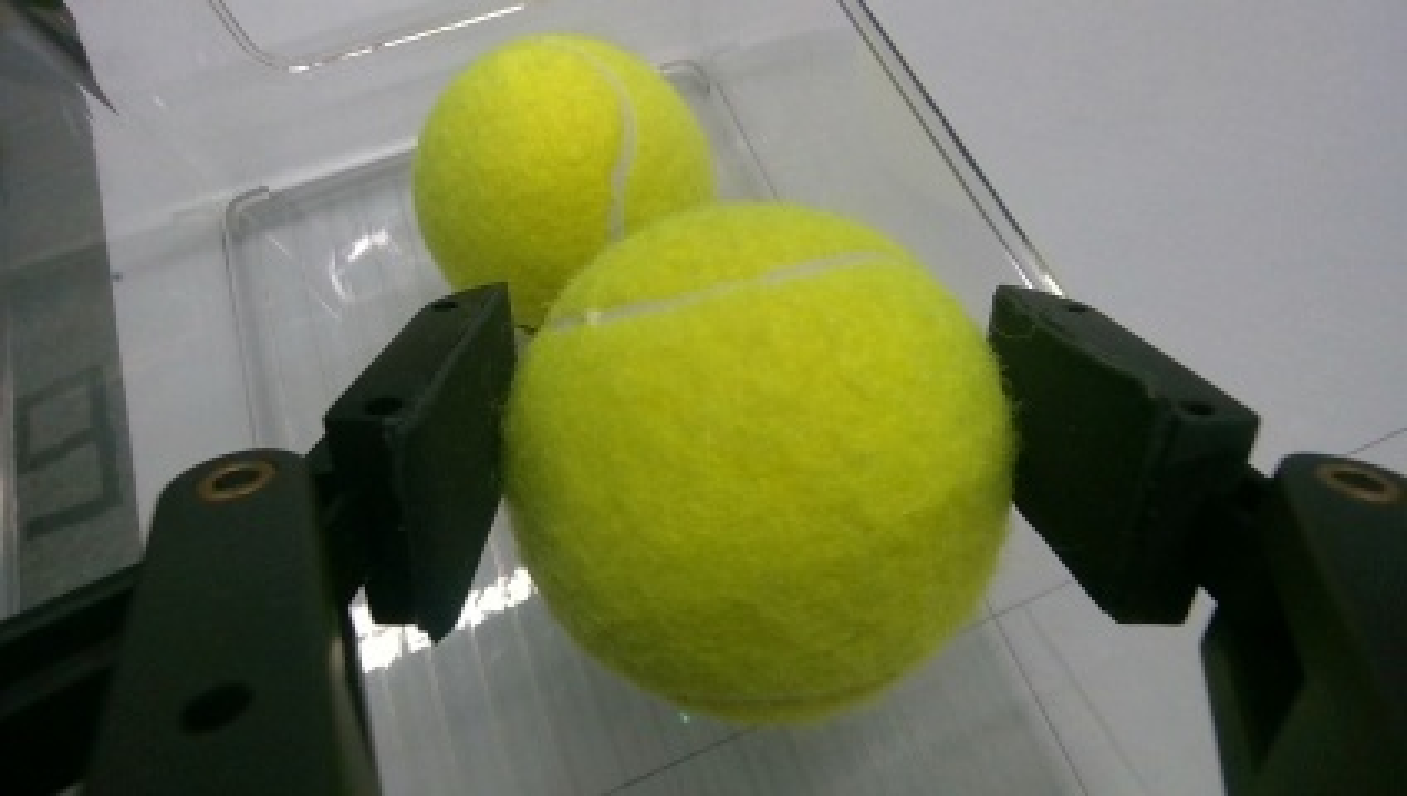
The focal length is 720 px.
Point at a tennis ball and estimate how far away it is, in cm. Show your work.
Position in the image: (565, 157)
Opposite edges: (430, 249), (663, 78)
Size in the image = sqrt((663 - 430)^2 + (249 - 78)^2) = 289 px
Physical size: about 5.7 cm
Depth = focal length * physical size / size in the image = 720 * 5.7 / 289 = 14.2 cm
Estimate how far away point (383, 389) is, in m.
0.079
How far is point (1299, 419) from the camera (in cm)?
18.1
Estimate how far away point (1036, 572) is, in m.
0.166
